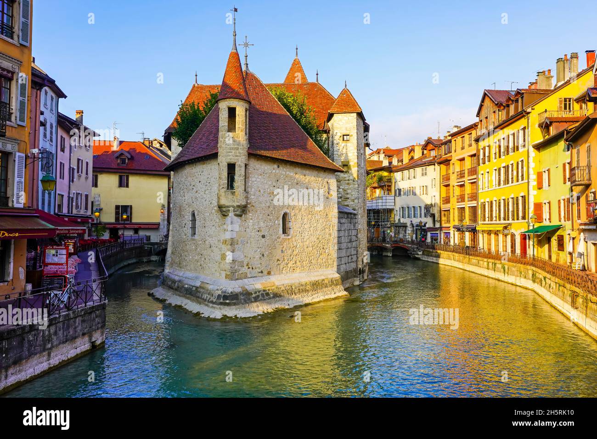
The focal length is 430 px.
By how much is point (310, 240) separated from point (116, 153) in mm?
34089

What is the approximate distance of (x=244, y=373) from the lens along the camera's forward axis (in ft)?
42.1

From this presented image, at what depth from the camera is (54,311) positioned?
1218cm

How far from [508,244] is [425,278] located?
9.66 metres

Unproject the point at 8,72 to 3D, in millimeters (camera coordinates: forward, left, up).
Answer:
(13938, 9341, 4733)

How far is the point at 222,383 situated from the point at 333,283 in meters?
13.4

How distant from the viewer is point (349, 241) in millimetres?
28484

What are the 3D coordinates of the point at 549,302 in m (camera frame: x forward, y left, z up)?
(23.08, -13.39, -4.43)

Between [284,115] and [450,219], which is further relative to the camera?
[450,219]

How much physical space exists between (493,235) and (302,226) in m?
25.0

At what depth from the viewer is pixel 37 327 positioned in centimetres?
1125

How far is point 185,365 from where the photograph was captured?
13406 millimetres

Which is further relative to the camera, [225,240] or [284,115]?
[284,115]

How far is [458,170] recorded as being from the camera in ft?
163

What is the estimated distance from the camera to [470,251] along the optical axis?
38.9 meters

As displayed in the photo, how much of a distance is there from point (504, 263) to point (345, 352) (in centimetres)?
2130

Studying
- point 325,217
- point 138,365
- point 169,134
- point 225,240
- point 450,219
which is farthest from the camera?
point 450,219

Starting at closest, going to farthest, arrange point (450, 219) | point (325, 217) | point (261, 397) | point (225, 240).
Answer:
point (261, 397) → point (225, 240) → point (325, 217) → point (450, 219)

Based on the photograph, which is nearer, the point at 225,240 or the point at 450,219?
the point at 225,240

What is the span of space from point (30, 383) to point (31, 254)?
8814 mm

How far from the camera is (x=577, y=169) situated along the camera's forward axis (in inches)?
961

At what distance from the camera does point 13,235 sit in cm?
1250

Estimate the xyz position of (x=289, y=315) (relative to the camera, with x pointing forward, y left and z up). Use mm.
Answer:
(19828, 431, -4419)
